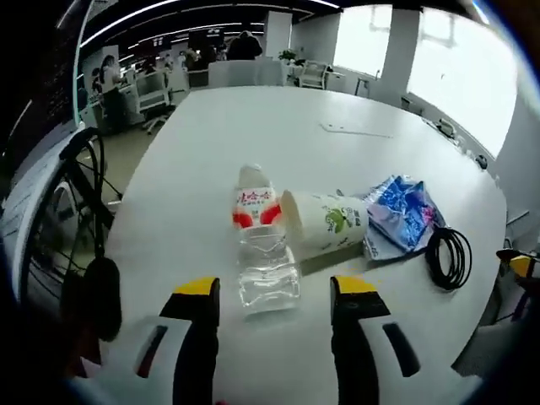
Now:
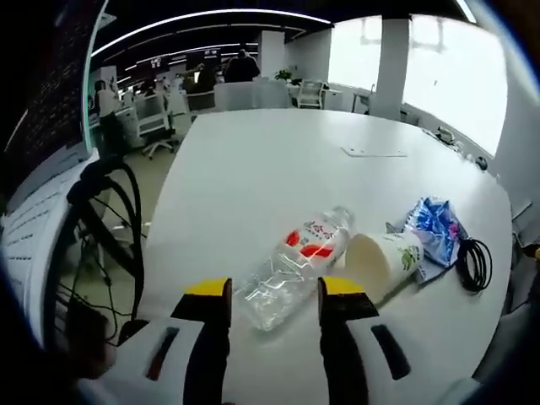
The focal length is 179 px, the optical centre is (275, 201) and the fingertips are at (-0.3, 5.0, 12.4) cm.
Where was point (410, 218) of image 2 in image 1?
[373, 193]
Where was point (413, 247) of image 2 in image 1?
[350, 210]
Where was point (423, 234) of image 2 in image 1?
[382, 209]
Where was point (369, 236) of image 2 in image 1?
[290, 191]
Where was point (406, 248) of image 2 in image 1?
[336, 208]
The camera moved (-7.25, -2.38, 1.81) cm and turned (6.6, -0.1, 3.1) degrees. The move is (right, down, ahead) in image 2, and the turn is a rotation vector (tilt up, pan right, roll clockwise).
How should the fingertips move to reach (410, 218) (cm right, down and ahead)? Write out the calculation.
In image 1: (373, 193)
Lens distortion: too large to triangulate
Depth by eye ≈ 23.0 cm
Right of the camera ≈ 22.1 cm
Down from the camera ≈ 2.9 cm
From the fingertips = (right, down, depth) - fingertips = (22.1, 2.9, 23.0) - (-0.3, 5.0, 12.4) = (22.4, -2.1, 10.6) cm
If I closed now, would that point be between the fingertips? no
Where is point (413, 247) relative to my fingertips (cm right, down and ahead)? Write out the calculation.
In image 1: (350, 210)
Lens distortion: too large to triangulate
Depth by eye ≈ 14.3 cm
Right of the camera ≈ 14.8 cm
Down from the camera ≈ 5.0 cm
From the fingertips = (right, down, depth) - fingertips = (14.8, 5.0, 14.3) - (-0.3, 5.0, 12.4) = (15.1, 0.0, 1.9) cm
If I closed now, would that point be between the fingertips? no
